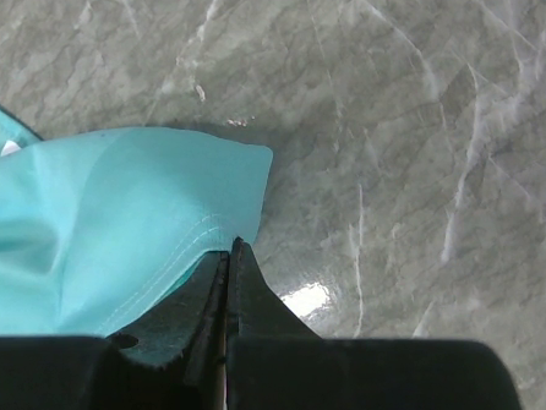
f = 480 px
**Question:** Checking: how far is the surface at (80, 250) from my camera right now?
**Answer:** Maybe 29.4 cm.

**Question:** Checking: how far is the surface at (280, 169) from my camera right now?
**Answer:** Maybe 26.1 cm.

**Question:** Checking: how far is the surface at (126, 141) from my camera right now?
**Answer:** Maybe 26.6 cm.

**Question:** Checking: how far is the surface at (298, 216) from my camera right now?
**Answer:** Maybe 26.3 cm.

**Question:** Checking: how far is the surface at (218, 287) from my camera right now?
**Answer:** Maybe 10.6 cm.

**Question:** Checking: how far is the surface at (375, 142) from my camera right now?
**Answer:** Maybe 24.7 cm.

